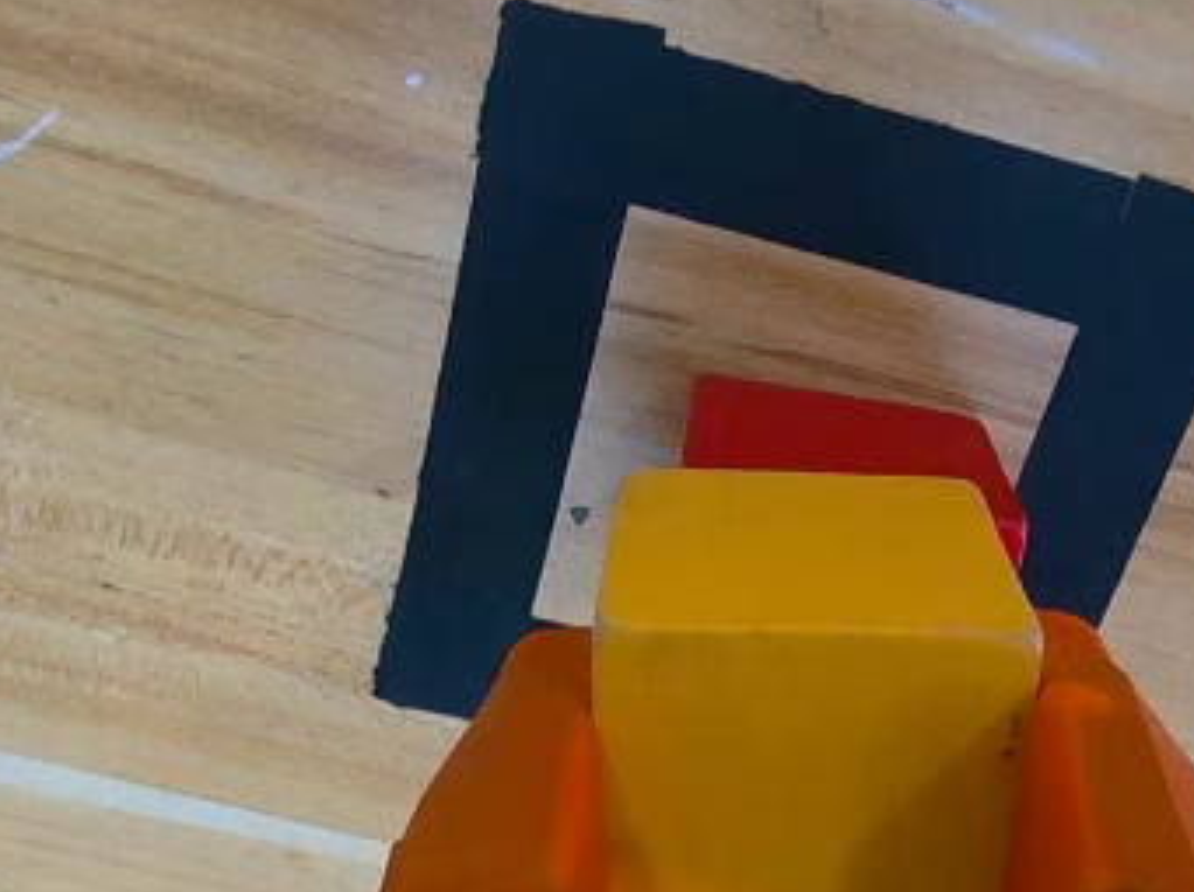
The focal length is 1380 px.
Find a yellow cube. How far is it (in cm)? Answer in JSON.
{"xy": [817, 638], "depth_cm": 12.1}
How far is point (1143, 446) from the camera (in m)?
0.192
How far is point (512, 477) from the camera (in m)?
0.195
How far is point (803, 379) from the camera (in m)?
0.189
